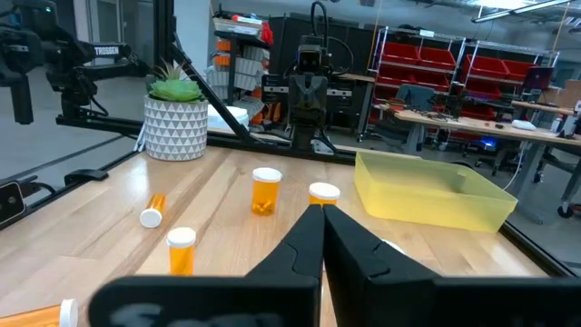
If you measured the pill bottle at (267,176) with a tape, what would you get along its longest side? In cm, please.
Approximately 7.3 centimeters
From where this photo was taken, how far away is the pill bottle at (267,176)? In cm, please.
Approximately 45.3 centimeters
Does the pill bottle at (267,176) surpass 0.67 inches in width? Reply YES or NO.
YES
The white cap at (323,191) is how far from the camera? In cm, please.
Approximately 43.1 centimeters
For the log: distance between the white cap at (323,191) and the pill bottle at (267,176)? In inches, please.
Approximately 3.5 inches
